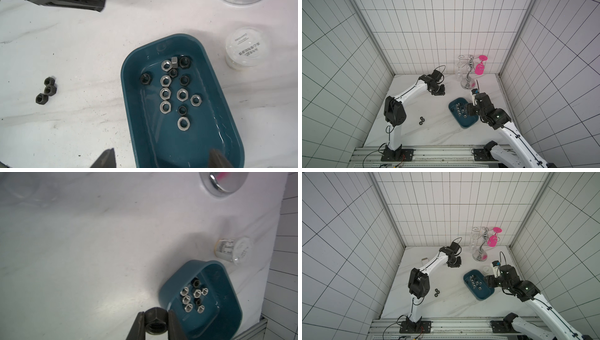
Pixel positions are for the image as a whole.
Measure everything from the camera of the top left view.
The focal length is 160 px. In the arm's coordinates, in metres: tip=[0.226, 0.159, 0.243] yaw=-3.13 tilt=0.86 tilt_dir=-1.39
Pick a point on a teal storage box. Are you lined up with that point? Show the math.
Teal storage box: at (186, 158)
Spot straight below the gripper: (185, 143)
Gap right in the picture ≈ 0.001 m
Gap up in the picture ≈ -0.025 m
Picture right, in the arm's axes = (cos(yaw), sin(yaw)) = (cos(-3.13), sin(-3.13)) = (-1.000, -0.012)
Picture up, in the arm's axes = (-sin(yaw), cos(yaw)) = (0.012, -1.000)
Move = gap right × picture right + gap up × picture up = 0.001 × (-1.000, -0.012) + (-0.025) × (0.012, -1.000) = (-0.001, 0.025) m
Target = tip + move = (0.226, 0.159) + (-0.001, 0.025) = (0.225, 0.184) m
Distance to move = √((-0.001)² + 0.025²) = 0.025 m
Lined up (within 0.02 m)? 0.025 ≥ 0.02, so no
